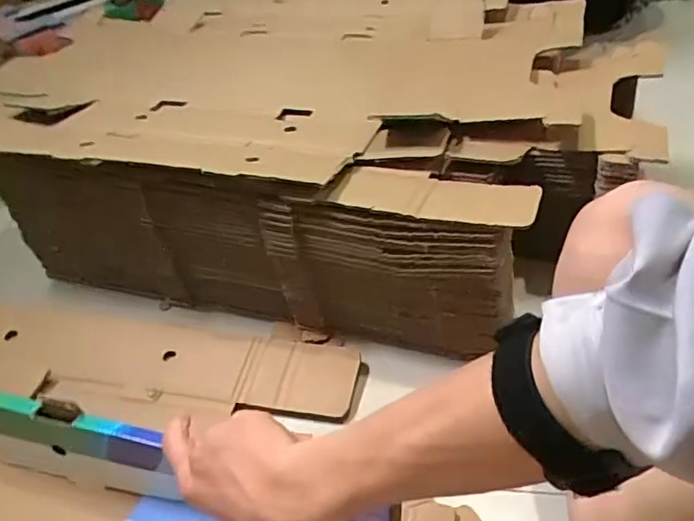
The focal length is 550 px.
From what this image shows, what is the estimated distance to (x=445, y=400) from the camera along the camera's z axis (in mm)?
259

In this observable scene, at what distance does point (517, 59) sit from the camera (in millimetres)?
798

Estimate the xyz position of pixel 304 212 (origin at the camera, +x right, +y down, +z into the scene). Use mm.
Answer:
(-40, -45, 526)

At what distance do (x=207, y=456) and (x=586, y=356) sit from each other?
0.268m

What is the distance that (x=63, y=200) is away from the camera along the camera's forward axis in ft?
2.180

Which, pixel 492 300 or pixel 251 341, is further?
pixel 251 341

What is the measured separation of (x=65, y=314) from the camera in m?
0.679

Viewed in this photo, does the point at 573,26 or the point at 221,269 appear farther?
the point at 573,26

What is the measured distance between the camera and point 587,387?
0.208 m

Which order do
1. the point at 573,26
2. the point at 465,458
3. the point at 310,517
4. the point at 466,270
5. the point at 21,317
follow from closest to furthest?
the point at 465,458
the point at 310,517
the point at 466,270
the point at 21,317
the point at 573,26

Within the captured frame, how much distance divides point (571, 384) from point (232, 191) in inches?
15.81

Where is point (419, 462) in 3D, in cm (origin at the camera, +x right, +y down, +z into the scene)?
(3.5, 9.8, 26.4)

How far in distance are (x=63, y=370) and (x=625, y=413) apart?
0.578m

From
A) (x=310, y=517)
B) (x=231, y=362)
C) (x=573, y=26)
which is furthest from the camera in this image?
(x=573, y=26)

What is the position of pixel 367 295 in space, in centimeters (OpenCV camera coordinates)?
(2.1, 3.6, 55.5)

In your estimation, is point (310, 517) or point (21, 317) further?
point (21, 317)

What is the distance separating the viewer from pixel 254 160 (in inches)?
22.16

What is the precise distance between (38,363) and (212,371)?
190 mm

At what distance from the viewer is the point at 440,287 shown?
516 millimetres

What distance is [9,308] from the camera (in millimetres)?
683

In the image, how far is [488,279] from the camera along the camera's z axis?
1.616 ft

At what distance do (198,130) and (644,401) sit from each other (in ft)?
1.843

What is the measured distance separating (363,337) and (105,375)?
0.275 metres
